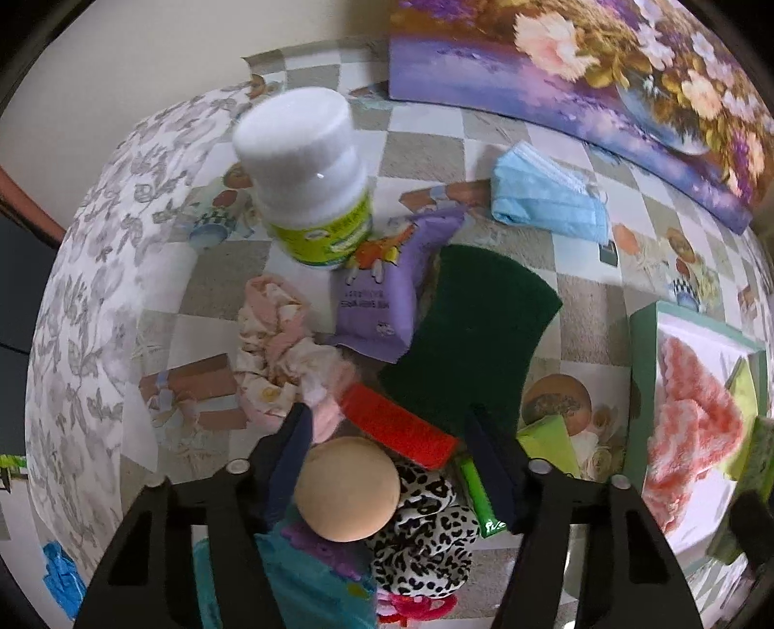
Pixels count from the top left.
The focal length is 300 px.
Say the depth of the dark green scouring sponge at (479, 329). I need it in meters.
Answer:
0.142 meters.
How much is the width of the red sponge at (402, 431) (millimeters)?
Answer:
About 17 millimeters across.
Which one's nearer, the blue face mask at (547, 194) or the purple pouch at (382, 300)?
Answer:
I'd say the purple pouch.
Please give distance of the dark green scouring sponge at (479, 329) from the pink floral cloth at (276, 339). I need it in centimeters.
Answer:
I'd say 10.3 centimeters.
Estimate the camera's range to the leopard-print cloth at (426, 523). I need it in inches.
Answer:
The depth is 4.6 inches.
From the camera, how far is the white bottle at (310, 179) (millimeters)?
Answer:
Roughly 106 millimeters.
